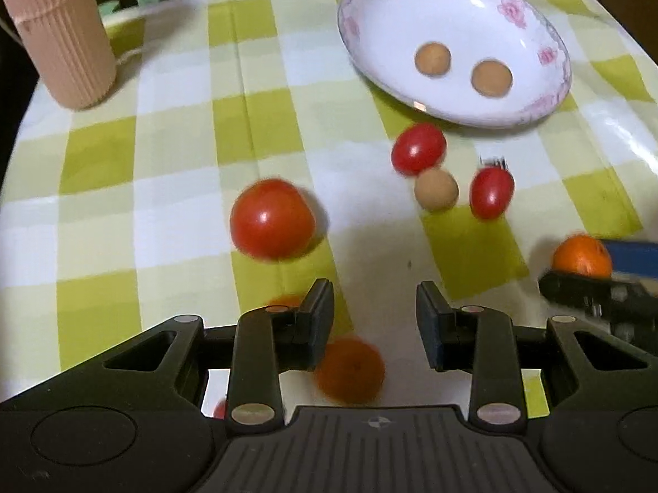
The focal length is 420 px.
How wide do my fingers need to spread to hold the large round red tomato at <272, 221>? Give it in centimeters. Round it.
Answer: 4 cm
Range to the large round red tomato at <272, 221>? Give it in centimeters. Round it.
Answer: 20 cm
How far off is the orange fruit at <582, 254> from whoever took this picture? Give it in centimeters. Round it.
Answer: 18 cm
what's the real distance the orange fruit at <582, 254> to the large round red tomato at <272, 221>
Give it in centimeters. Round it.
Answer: 15 cm
